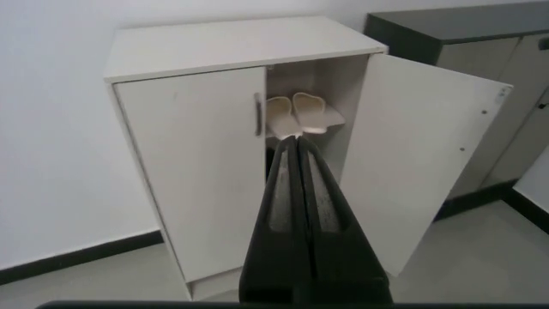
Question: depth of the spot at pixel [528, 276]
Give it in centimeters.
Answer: 115.8 cm

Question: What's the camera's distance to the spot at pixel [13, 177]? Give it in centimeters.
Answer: 77.1 cm

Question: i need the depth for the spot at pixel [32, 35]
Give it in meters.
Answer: 0.605 m

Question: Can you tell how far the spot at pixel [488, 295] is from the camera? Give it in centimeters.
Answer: 108.6 cm

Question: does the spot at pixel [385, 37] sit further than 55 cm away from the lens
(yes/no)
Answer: Yes

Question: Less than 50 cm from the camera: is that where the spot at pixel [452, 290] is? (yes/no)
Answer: No

